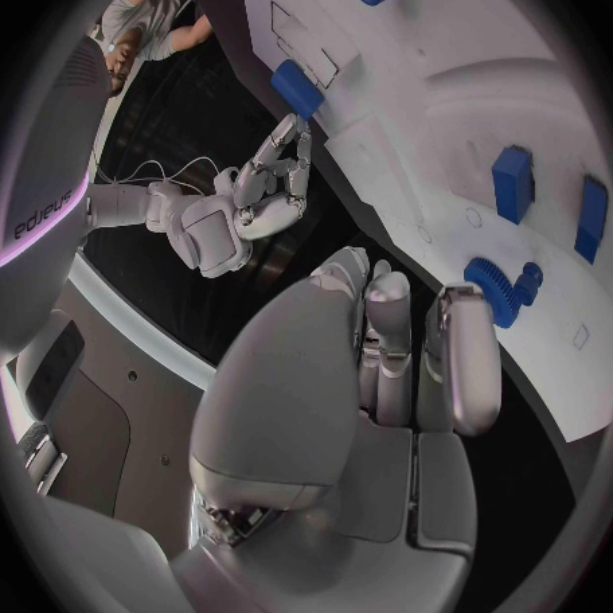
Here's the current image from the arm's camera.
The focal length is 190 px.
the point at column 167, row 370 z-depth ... 112 centimetres
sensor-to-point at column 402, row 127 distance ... 10 centimetres
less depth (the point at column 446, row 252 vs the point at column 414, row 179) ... The point at column 414, row 179
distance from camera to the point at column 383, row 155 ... 14 centimetres
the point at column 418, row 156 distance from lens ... 11 centimetres
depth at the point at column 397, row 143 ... 13 centimetres
